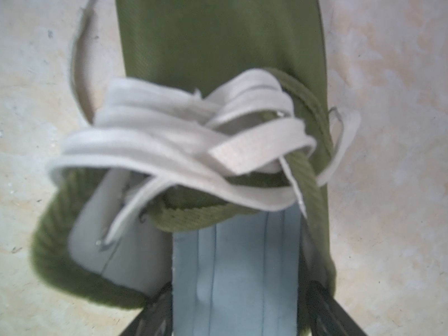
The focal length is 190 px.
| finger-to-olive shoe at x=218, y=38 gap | 12 cm |
